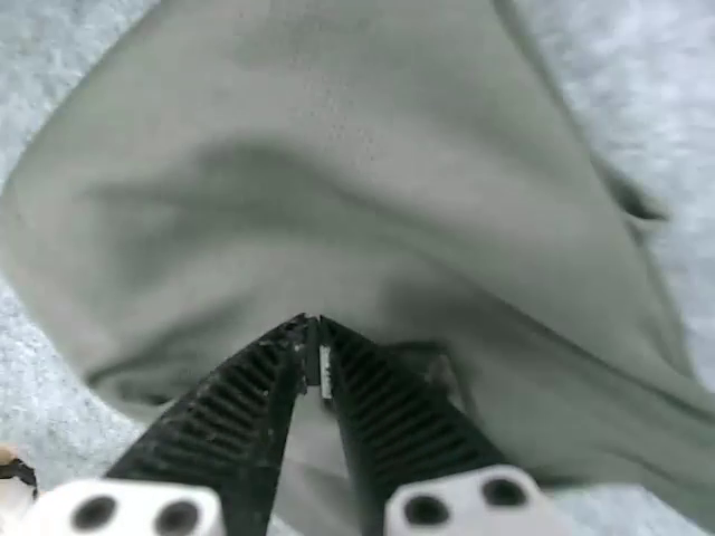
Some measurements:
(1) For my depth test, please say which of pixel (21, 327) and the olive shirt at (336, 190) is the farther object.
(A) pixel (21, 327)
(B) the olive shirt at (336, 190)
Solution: (A) pixel (21, 327)
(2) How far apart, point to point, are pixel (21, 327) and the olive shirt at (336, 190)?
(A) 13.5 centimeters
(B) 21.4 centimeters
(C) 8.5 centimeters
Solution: (A) 13.5 centimeters
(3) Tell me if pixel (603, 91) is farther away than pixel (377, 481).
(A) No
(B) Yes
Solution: (B) Yes
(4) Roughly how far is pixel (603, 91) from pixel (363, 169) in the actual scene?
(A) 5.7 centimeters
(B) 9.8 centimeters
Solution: (A) 5.7 centimeters
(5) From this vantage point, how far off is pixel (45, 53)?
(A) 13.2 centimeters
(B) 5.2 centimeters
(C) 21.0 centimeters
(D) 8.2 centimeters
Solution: (A) 13.2 centimeters
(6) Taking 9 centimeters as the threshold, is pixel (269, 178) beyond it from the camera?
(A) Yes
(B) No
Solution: (A) Yes
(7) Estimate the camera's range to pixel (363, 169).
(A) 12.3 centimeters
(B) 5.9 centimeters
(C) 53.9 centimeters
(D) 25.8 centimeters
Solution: (A) 12.3 centimeters
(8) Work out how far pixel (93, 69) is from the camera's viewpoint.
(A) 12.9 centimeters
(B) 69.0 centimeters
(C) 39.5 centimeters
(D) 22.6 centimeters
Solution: (A) 12.9 centimeters
